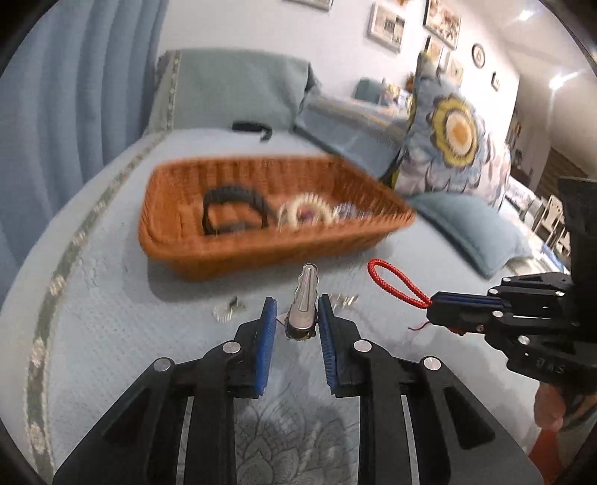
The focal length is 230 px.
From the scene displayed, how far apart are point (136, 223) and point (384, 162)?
0.574m

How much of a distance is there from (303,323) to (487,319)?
111 mm

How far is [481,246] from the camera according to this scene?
0.342 metres

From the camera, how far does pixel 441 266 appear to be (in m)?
0.300

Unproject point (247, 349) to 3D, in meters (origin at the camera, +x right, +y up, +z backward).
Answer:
(-0.019, -0.039, -0.080)

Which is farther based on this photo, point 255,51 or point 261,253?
point 255,51

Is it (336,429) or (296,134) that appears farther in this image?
(296,134)

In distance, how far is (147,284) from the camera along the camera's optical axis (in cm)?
17.6

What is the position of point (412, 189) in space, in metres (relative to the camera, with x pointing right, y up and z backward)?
(0.265, 0.134, -0.476)

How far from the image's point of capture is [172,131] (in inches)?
32.00

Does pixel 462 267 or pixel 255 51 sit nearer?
pixel 462 267

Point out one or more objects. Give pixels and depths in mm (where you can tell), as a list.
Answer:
- wicker basket (179,257): 136 mm
- silver hair clip (304,298): 123 mm
- black bracelet (233,214)
- blue bedspread (111,317): 138 mm

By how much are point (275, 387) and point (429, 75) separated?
625mm

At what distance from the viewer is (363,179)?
315 mm

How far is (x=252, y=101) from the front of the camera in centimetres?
93.8

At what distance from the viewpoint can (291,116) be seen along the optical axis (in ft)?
3.392

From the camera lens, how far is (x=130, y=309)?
151mm

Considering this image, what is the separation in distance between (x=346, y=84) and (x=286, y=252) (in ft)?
4.830
